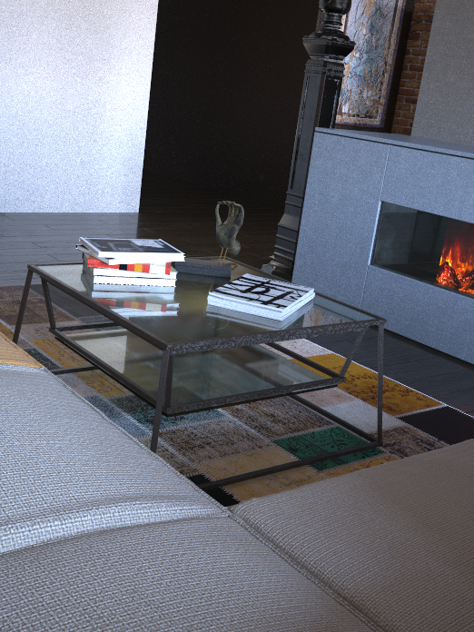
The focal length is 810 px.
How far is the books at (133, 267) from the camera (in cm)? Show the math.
Endpoints: (84, 260), (172, 269)
True size ≈ 26.2 cm
Size in the image = √((172 − 84)² + (269 − 260)²) = 88 px
Depth = focal length × true size ÷ size in the image = 810 × 26.2 ÷ 88 = 241.2 cm
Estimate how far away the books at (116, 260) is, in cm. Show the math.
Endpoints: (78, 249), (184, 258)
True size ≈ 31.8 cm
Size in the image = √((184 − 78)² + (258 − 249)²) = 106 px
Depth = focal length × true size ÷ size in the image = 810 × 31.8 ÷ 106 = 243.0 cm
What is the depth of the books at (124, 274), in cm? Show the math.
Endpoints: (88, 274), (176, 278)
True size ≈ 26.6 cm
Size in the image = √((176 − 88)² + (278 − 274)²) = 88 px
Depth = focal length × true size ÷ size in the image = 810 × 26.6 ÷ 88 = 244.8 cm
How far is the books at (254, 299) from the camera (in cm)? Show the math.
Endpoints: (207, 301), (314, 292)
True size ≈ 31.1 cm
Size in the image = √((314 − 207)² + (301 − 292)²) = 107 px
Depth = focal length × true size ÷ size in the image = 810 × 31.1 ÷ 107 = 235.4 cm
